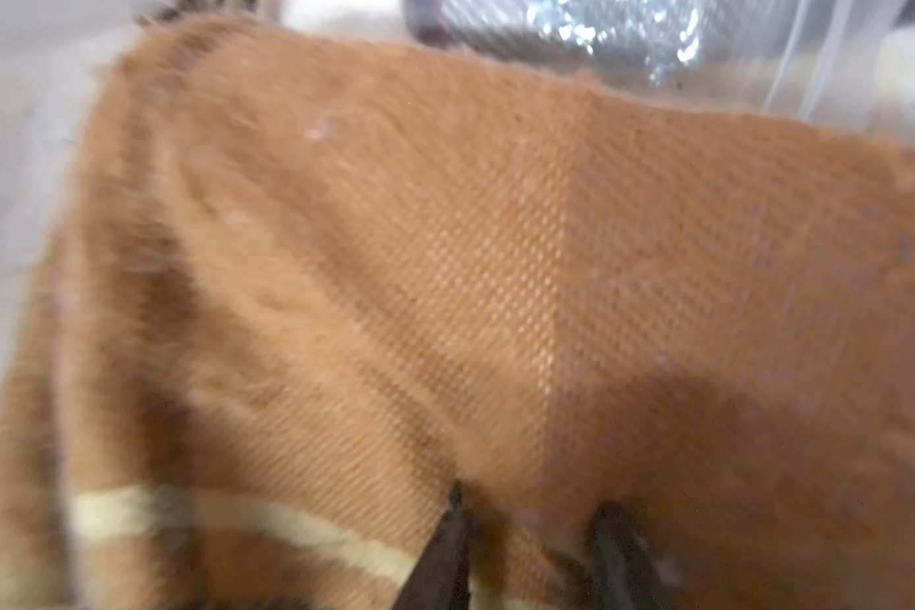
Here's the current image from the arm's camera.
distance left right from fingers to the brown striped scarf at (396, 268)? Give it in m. Left 0.026m.
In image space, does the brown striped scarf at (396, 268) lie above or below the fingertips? Above.
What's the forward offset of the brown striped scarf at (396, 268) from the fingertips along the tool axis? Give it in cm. 1.8cm.
